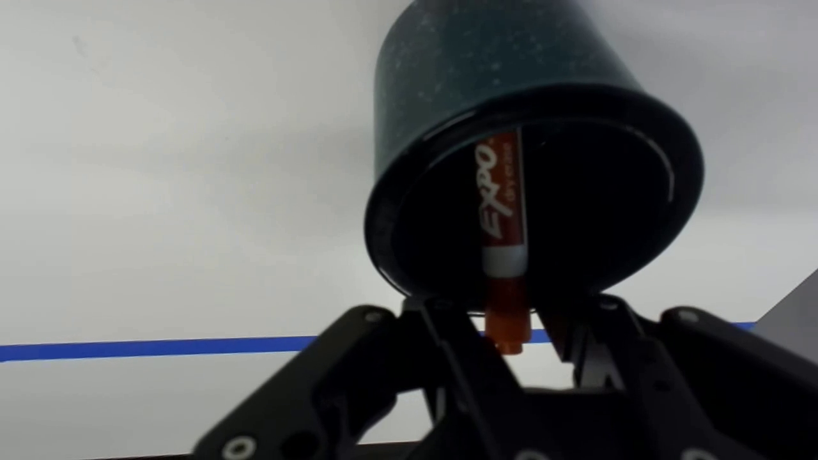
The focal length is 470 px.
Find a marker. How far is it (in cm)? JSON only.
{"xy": [498, 151], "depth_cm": 16.0}
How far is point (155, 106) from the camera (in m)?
0.206
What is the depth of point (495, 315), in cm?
16.8
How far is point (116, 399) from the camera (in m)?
0.422
